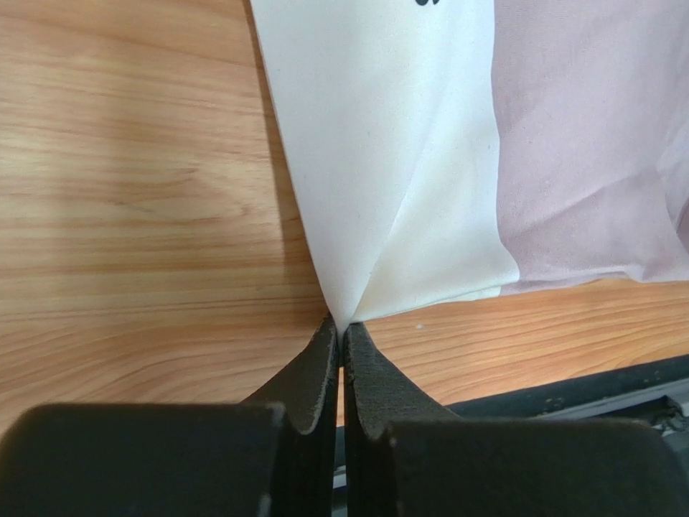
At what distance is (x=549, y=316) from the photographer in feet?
0.665

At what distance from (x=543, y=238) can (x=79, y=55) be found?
0.160 m

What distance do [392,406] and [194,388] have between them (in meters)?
0.083

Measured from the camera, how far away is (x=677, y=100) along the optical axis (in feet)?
0.622

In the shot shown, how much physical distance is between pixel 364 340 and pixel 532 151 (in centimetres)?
9.8

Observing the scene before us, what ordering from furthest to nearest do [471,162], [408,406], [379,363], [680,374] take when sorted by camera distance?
[680,374] → [471,162] → [379,363] → [408,406]

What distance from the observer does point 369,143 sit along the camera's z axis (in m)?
0.135

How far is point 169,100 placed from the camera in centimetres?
11.2

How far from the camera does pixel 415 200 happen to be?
150mm

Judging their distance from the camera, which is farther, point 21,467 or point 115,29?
point 115,29

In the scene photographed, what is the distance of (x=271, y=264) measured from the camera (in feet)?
0.452

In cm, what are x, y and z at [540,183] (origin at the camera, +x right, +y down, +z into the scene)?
(7.2, -2.8, 17.1)

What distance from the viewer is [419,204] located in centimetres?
15.1

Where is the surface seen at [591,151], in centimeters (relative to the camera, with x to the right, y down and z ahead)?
(9.4, -4.1, 17.7)

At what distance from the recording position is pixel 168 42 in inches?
4.26

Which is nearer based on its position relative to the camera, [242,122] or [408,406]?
[408,406]
